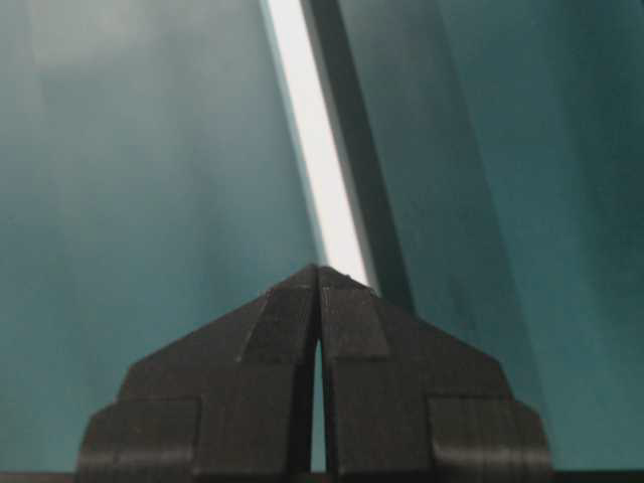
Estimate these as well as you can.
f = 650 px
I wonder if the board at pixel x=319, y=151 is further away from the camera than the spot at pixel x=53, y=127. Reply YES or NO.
NO
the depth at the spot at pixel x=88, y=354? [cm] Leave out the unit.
36.6
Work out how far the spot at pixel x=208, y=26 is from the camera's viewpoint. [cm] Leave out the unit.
36.5
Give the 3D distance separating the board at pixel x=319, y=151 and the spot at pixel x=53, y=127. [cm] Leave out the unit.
16.5
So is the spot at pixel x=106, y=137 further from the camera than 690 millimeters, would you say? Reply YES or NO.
NO
